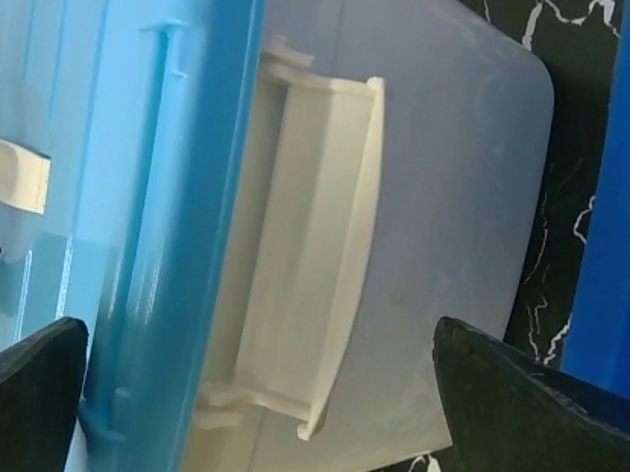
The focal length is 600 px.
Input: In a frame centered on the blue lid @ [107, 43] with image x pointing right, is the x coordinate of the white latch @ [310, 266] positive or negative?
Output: Positive
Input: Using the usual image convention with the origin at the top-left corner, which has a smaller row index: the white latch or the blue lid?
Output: The blue lid
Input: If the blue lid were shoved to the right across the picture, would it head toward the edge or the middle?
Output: The middle
